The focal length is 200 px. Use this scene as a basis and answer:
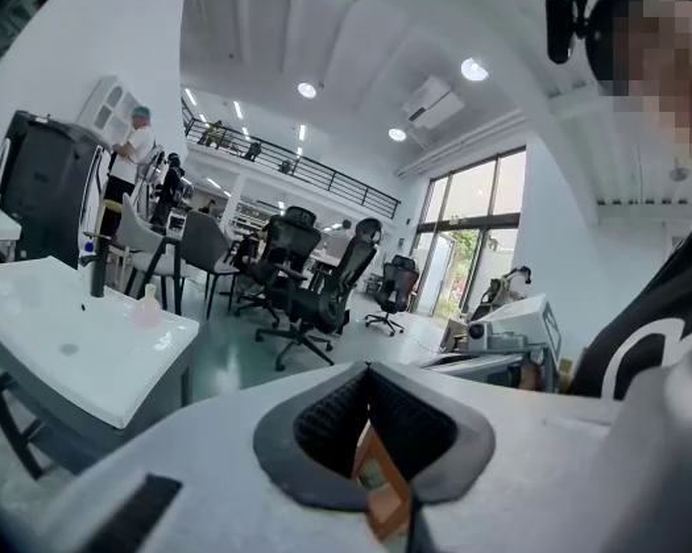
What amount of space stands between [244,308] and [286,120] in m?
6.453

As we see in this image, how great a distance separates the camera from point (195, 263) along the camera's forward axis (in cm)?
141.1

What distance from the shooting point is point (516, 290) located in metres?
1.958

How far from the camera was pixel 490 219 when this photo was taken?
357.7 centimetres

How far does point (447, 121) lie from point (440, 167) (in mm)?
1477

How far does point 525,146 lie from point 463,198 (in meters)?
2.030

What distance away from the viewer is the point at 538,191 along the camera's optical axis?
7.709 ft

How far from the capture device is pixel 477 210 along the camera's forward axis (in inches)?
158.16

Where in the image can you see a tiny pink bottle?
[144,311]

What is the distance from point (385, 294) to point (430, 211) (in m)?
4.259

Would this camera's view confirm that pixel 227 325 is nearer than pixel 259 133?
Yes

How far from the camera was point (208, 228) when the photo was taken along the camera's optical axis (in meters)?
1.327

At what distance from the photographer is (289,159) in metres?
5.848

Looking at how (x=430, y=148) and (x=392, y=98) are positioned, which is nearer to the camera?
(x=392, y=98)

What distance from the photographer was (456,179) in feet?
16.215

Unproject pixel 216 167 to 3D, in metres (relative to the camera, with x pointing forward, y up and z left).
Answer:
(5.139, 3.266, 4.053)

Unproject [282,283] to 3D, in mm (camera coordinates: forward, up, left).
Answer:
(1841, -70, 593)
